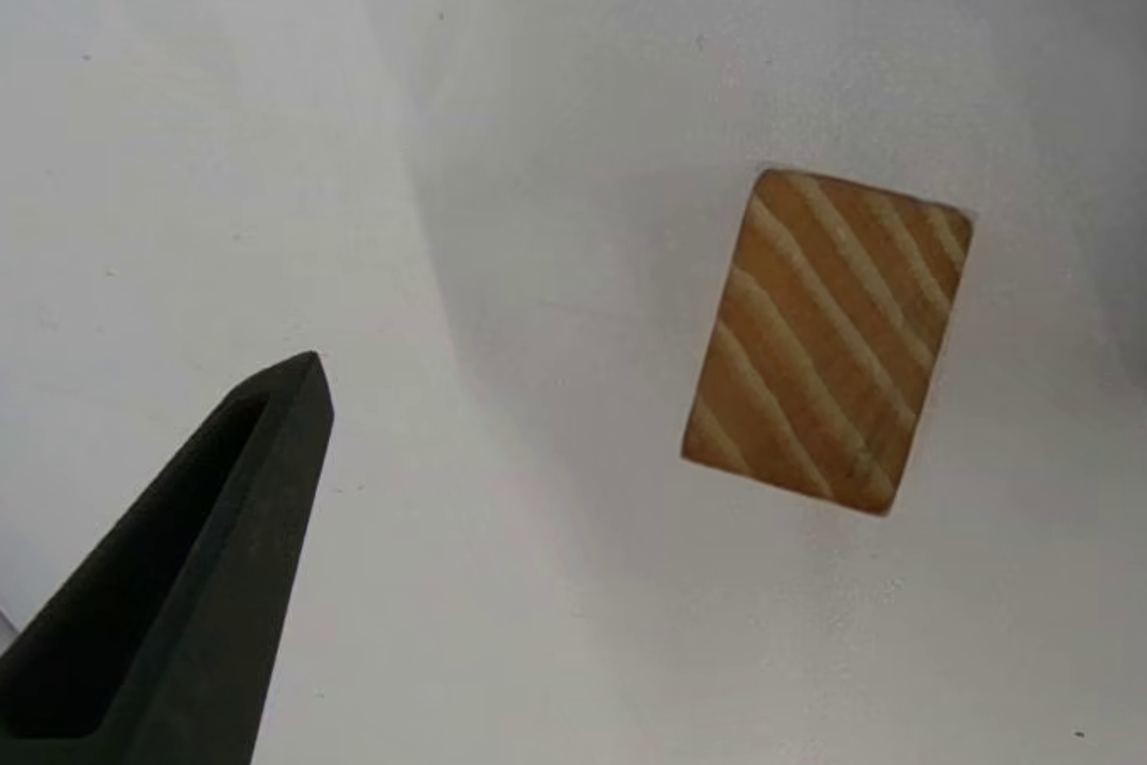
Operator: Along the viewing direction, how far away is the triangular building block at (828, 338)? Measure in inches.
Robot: about 4.9 inches
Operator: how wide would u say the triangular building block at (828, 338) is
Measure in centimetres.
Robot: about 2.5 centimetres
